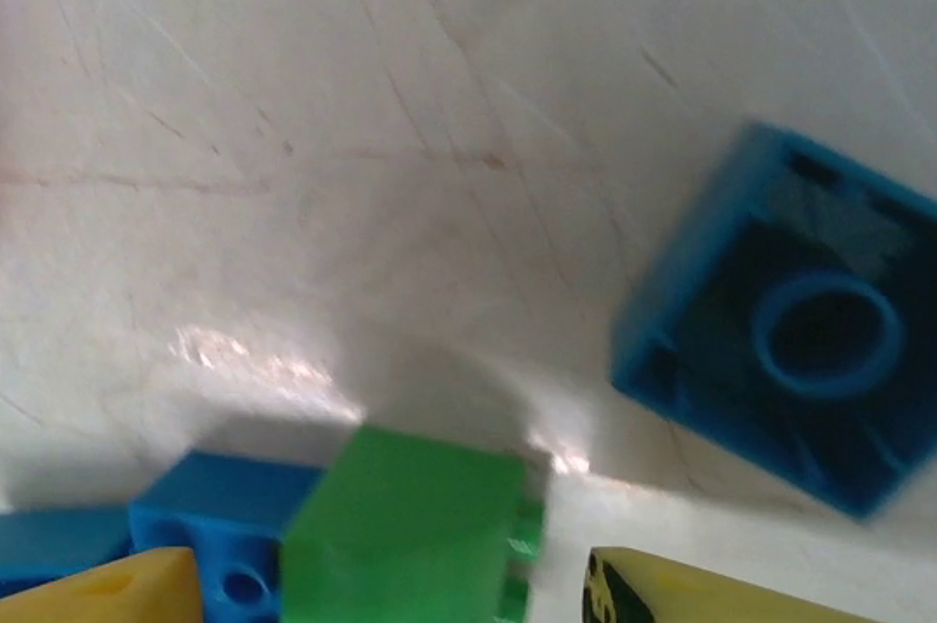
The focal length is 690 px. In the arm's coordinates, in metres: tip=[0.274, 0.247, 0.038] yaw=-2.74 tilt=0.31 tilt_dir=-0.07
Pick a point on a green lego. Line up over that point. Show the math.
Green lego: at (397, 559)
Where the gripper would land: (391, 583)
Offset right in the picture ≈ 0.001 m
Offset up in the picture ≈ 0.005 m
Picture right, in the arm's axes = (cos(yaw), sin(yaw)) = (cos(-2.74), sin(-2.74)) = (-0.920, -0.391)
Picture up, in the arm's axes = (-sin(yaw), cos(yaw)) = (0.391, -0.920)
Move = offset right × picture right + offset up × picture up = 0.001 × (-0.920, -0.391) + 0.005 × (0.391, -0.920) = (0.001, -0.005) m
Goal = tip + move = (0.274, 0.247) + (0.001, -0.005) = (0.275, 0.242) m
Distance to move = √(0.001² + (-0.005)²) = 0.005 m
Lined up to begin with (within 0.02 m)? 0.005 < 0.02, so yes
